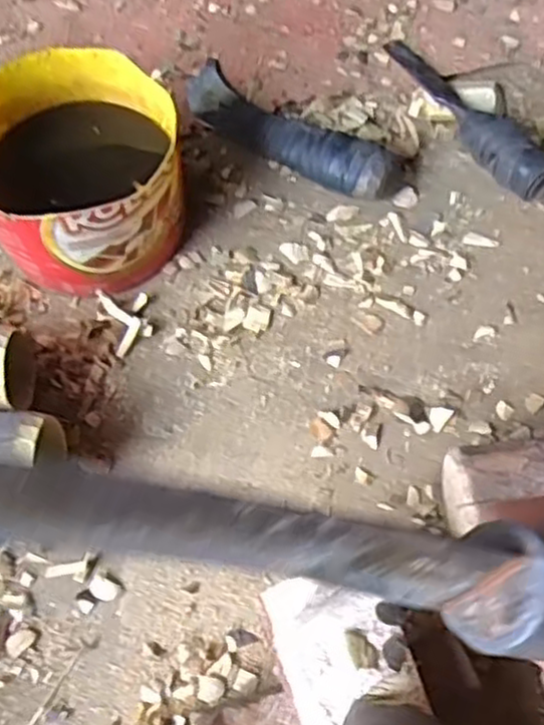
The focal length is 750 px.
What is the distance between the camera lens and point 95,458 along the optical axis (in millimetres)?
513

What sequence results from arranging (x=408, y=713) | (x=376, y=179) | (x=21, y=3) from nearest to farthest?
(x=408, y=713)
(x=376, y=179)
(x=21, y=3)

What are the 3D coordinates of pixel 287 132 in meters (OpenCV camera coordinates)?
(0.012, -0.179, 0.604)

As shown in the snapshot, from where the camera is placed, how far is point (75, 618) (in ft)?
1.535

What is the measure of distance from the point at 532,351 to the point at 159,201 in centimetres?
28.7

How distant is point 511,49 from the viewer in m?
0.660

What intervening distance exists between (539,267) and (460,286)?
63mm

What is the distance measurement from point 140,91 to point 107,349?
0.624 ft

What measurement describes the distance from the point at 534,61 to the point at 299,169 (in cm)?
23.3

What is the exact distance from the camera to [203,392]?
1.765 feet

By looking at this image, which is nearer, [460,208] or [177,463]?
[177,463]

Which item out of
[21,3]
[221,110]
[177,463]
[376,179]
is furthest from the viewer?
[21,3]

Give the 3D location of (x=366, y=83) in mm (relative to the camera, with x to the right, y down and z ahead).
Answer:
(80, -233, 650)

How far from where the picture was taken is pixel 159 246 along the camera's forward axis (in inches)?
22.21

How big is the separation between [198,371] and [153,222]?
0.359 feet

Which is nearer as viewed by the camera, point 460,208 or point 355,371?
point 355,371

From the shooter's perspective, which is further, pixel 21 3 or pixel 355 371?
pixel 21 3

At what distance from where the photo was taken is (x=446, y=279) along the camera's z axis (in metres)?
0.570

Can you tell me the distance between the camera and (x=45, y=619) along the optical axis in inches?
18.44

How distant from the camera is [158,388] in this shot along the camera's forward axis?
1.776 feet

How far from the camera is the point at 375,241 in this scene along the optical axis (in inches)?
23.03

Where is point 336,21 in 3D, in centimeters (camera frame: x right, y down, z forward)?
(5.7, -29.6, 68.0)

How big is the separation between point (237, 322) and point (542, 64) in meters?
0.352
